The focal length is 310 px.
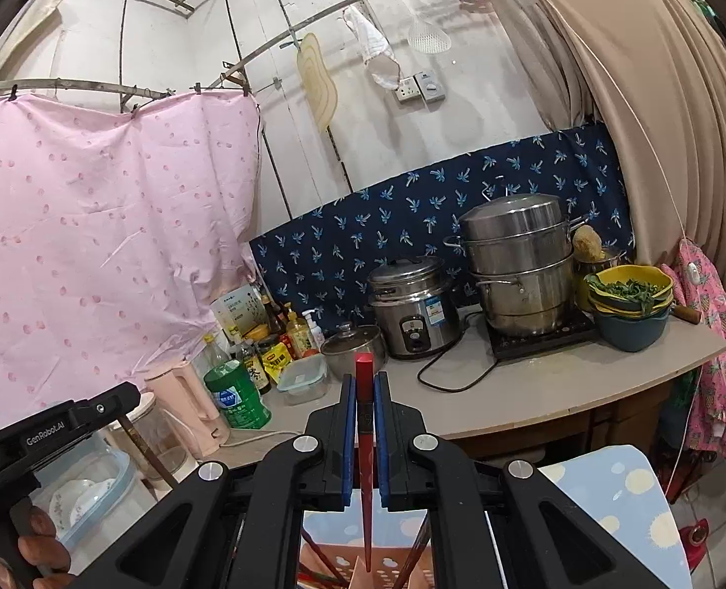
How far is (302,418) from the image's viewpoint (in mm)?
740

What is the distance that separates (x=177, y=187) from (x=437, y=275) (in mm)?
902

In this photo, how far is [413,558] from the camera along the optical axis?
0.701 feet

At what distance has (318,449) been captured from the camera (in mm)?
73

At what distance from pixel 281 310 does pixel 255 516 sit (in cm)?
123.5

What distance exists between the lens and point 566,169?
0.79m

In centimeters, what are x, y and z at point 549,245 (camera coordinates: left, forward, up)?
(-40.9, 58.2, 11.3)

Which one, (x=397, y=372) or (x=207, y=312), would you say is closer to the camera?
(x=397, y=372)

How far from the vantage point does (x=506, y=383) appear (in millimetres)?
606

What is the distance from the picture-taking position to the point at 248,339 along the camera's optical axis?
1.04 meters

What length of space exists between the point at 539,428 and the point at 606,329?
0.28 meters

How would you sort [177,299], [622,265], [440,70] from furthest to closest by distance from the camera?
[440,70], [177,299], [622,265]

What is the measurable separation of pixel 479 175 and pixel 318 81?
23.90 inches

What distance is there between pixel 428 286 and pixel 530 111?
0.81 m

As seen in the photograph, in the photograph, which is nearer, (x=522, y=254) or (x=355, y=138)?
(x=522, y=254)

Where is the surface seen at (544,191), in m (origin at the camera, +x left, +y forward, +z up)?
(-0.606, 0.862, 0.354)

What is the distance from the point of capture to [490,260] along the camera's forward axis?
2.156 ft

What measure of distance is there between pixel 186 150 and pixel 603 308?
1.32 m

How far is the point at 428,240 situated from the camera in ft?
3.32

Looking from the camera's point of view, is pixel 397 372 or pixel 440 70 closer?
pixel 397 372

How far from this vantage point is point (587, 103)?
68.8 cm

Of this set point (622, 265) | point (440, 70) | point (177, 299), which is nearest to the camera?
point (622, 265)

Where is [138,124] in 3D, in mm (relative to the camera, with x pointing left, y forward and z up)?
(781, 729, 604)
